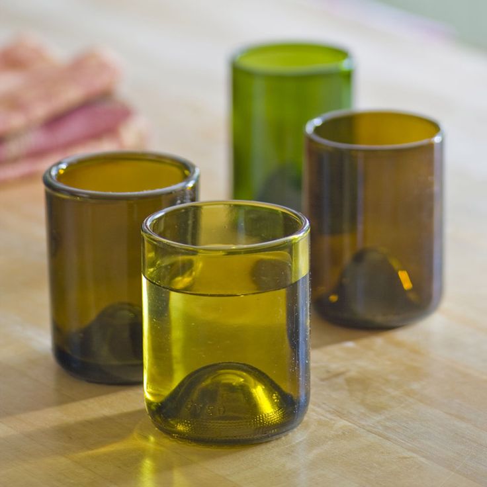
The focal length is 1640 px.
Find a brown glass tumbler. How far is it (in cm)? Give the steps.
Location: (105, 255)
Endpoints: (87, 380), (121, 151)
Size in pixels = sqrt((121 - 87)^2 + (380 - 151)^2) = 232 px
Actual size ≈ 11.1 cm
Distance = focal length * actual size / size in pixels = 1640 * 11.1 / 232 = 78.5 cm
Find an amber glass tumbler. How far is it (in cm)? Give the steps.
Location: (225, 320)
Endpoints: (225, 201), (225, 443)
Size in pixels = 443 - 201 = 242 px
Actual size ≈ 10.7 cm
Distance = focal length * actual size / size in pixels = 1640 * 10.7 / 242 = 72.5 cm
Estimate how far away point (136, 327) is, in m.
0.78
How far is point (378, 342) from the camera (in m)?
0.84
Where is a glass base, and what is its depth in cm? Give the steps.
Location: (227, 406)
Endpoints: (147, 407), (306, 405)
Size in pixels = sqrt((306 - 147)^2 + (407 - 405)^2) = 159 px
Actual size ≈ 7.0 cm
Distance = focal length * actual size / size in pixels = 1640 * 7.0 / 159 = 72.2 cm
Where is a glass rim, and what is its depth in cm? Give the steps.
Location: (226, 247)
Endpoints: (141, 229), (308, 226)
Size in pixels = sqrt((308 - 141)^2 + (229 - 226)^2) = 167 px
Actual size ≈ 7.3 cm
Distance = focal length * actual size / size in pixels = 1640 * 7.3 / 167 = 71.7 cm
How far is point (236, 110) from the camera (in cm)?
101.3
